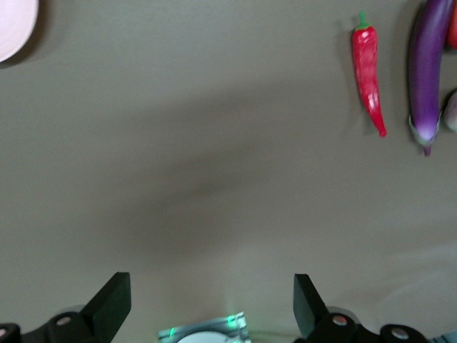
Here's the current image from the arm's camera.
Relative to the end effector, the pink plate at (18,13) falls on the left.
Relative to the end effector, the red chili pepper at (364,37) falls on the right.
Relative to the end effector, the purple eggplant at (433,19) falls on the right.
Moving straight along its axis, the tool tip reaches the level of the purple eggplant at (433,19) after 23 centimetres.
To be level with the pink plate at (18,13), the gripper must still advance 19 centimetres.
The approach-axis offset between the TCP and the red chili pepper at (364,37) is 23 centimetres.
